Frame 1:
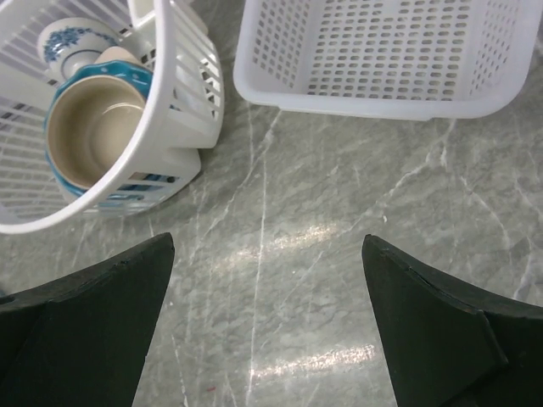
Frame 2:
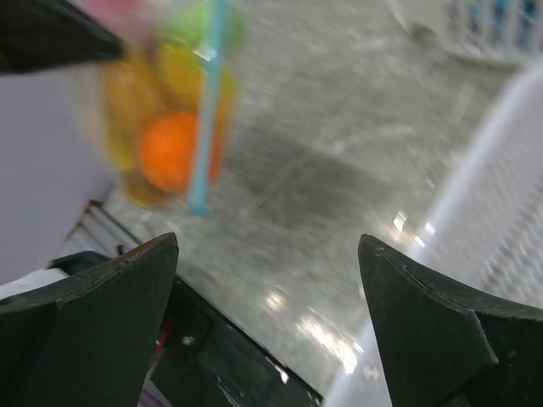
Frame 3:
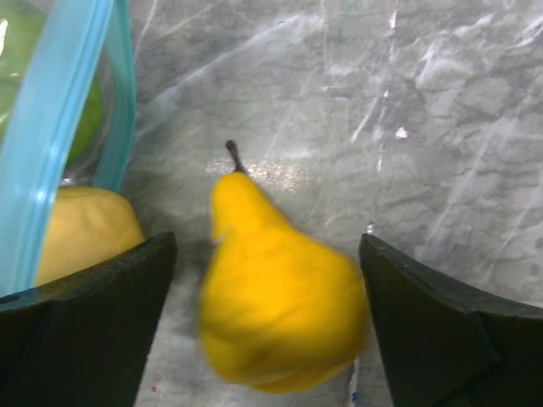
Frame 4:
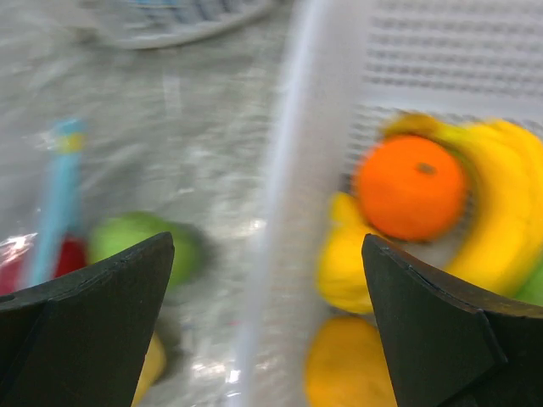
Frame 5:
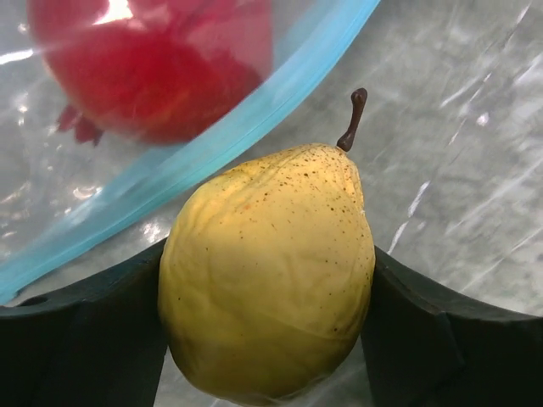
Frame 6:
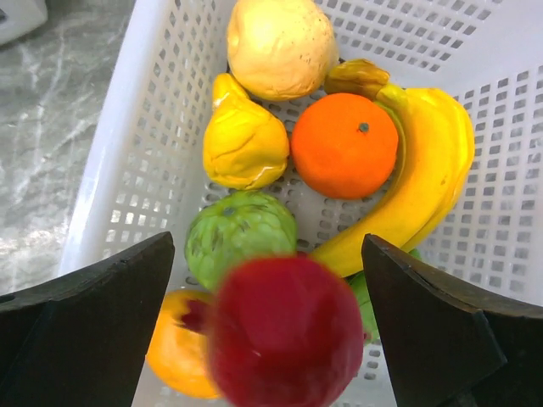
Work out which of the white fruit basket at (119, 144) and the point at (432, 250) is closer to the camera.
The white fruit basket at (119, 144).

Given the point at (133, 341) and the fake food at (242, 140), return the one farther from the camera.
The fake food at (242, 140).

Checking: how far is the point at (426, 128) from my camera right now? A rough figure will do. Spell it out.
Twenty-three centimetres.

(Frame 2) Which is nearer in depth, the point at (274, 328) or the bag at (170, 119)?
The bag at (170, 119).

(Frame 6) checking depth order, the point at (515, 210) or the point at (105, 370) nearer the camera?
The point at (105, 370).

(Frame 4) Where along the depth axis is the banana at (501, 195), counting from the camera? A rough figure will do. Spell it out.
Twenty-one centimetres.

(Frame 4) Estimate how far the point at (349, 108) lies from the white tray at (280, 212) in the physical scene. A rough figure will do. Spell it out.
Fifteen centimetres.

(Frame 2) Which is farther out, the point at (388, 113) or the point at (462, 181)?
The point at (388, 113).

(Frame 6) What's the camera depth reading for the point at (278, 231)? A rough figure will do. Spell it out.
Twenty centimetres.

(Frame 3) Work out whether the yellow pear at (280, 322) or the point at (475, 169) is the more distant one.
The point at (475, 169).

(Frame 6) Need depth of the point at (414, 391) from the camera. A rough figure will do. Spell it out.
Nine centimetres.

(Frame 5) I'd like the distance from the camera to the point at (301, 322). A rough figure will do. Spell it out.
Nine centimetres.

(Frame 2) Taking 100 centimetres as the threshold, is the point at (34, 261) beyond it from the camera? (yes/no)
No.

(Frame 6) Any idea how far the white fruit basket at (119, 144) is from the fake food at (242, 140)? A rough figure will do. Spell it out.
Seven centimetres.

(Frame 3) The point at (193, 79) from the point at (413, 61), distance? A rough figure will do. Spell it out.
Eleven centimetres.

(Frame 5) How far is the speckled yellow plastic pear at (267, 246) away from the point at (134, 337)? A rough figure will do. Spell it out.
Five centimetres.

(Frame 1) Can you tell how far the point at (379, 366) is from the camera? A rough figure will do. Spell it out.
Thirty-seven centimetres.

